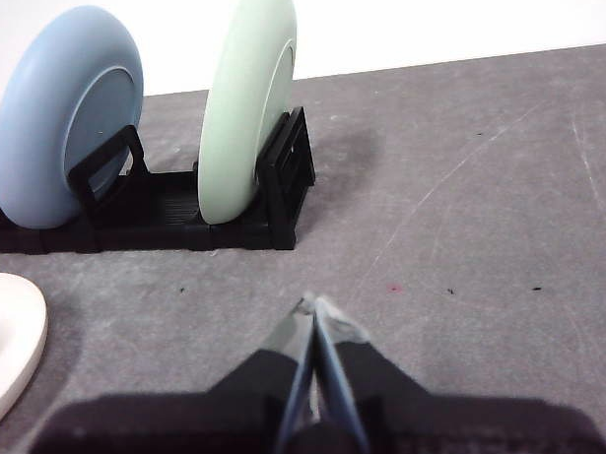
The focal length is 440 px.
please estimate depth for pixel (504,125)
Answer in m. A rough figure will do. approx. 0.48 m
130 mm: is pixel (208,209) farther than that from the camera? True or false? true
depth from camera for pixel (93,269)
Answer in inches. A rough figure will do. approx. 15 in
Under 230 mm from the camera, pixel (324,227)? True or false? false
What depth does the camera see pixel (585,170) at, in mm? approx. 383 mm
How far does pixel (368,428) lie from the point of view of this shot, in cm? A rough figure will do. approx. 7 cm
